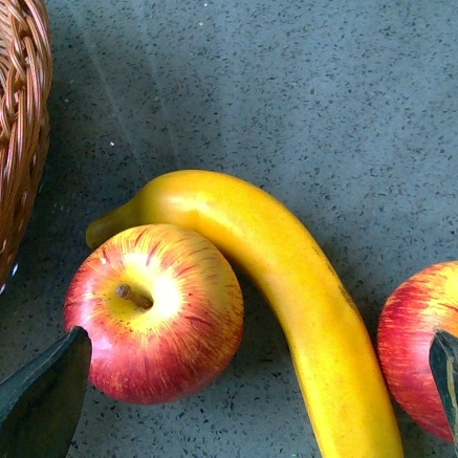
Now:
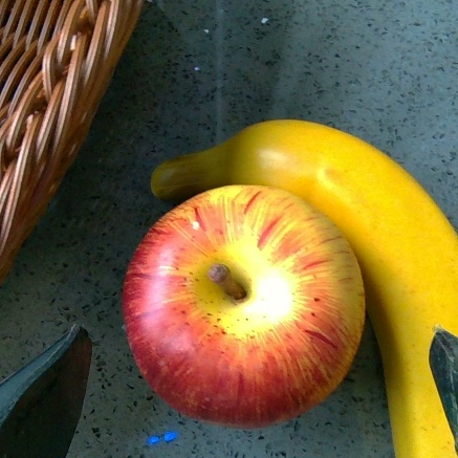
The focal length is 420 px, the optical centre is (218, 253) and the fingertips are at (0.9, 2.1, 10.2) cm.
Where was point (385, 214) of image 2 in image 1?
[250, 225]
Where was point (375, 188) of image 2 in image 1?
[240, 208]
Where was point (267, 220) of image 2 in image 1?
[150, 247]
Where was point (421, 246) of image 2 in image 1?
[280, 243]
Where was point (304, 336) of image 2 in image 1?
[185, 321]
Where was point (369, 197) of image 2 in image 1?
[237, 216]
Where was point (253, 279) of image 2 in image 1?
[151, 290]
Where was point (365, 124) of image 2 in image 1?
[245, 160]
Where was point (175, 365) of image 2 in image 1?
[100, 360]
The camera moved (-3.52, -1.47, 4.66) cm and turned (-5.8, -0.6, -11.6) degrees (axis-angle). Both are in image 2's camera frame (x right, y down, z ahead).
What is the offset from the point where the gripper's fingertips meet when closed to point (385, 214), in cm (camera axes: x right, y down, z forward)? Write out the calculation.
In image 1: (250, 225)
Lens distortion: small
Corrected for the turn = (250, 225) rotated by (5.8, 0.6, 11.6) degrees = (264, 190)
Disparity in x = 264 - 385 = -121 px
Pixels from centre = 264 - 218 = 46 px
Depth = (focal length * move right - pixels from centre * move ahead) / disparity = (420 * (-3.52) - 46 * 4.66) / (-121) = (-1478.4 - 214.36) / (-121) = -1692.76 / (-121) = 14.0 cm
Right of the camera = (x - centre x) * depth / focal length = (385 - 218) * 14.0 / 420 = 5.6 cm
Down from the camera = (y - centre y) * depth / focal length = (214 - 253) * 14.0 / 420 = -1.3 cm
Offset = (right, down, depth) - fingertips = (5.6, -1.3, 14.0) - (0.9, 2.1, 10.2) = (4.7, -3.4, 3.8) cm
Would the fingertips close on that exact spot? no
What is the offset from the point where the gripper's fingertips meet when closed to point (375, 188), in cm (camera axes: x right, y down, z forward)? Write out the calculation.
In image 1: (240, 208)
Lens distortion: small
Corrected for the turn = (240, 208) rotated by (5.8, 0.6, 11.6) degrees = (258, 171)
Disparity in x = 258 - 375 = -117 px
Pixels from centre = 258 - 218 = 40 px
Depth = (focal length * move right - pixels from centre * move ahead) / disparity = (420 * (-3.52) - 40 * 4.66) / (-117) = (-1478.4 - 186.4) / (-117) = -1664.8 / (-117) = 14.2 cm
Right of the camera = (x - centre x) * depth / focal length = (375 - 218) * 14.2 / 420 = 5.3 cm
Down from the camera = (y - centre y) * depth / focal length = (188 - 253) * 14.2 / 420 = -2.2 cm
Offset = (right, down, depth) - fingertips = (5.3, -2.2, 14.2) - (0.9, 2.1, 10.2) = (4.4, -4.3, 4.0) cm
Would the fingertips close on that exact spot? no
